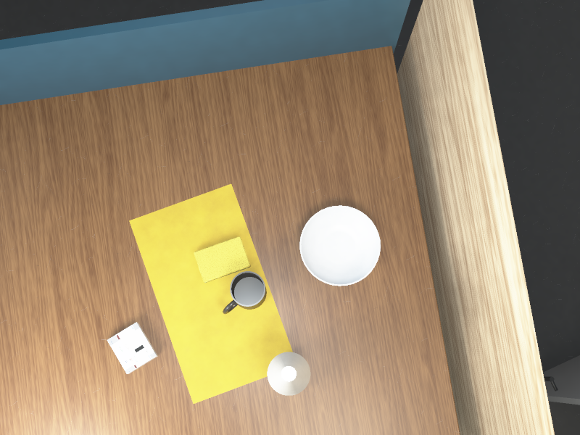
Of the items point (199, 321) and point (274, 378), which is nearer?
point (274, 378)

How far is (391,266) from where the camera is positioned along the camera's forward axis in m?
2.401

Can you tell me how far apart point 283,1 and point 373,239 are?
593 mm

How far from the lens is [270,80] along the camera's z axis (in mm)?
2464

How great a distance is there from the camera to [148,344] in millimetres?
2350

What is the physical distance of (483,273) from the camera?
6.751 ft

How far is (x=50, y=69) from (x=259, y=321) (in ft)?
2.360

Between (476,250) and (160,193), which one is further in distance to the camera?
(160,193)

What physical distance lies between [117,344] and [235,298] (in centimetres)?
28.2

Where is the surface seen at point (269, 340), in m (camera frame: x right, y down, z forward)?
(-0.047, 0.277, 2.377)

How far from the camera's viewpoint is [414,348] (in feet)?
7.788

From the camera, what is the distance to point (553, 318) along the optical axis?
3.053 m

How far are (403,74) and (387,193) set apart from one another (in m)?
0.418

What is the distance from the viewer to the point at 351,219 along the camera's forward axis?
2.397 meters

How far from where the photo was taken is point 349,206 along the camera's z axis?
237.2 cm

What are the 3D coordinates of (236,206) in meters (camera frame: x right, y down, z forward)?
(-0.123, -0.024, 2.421)
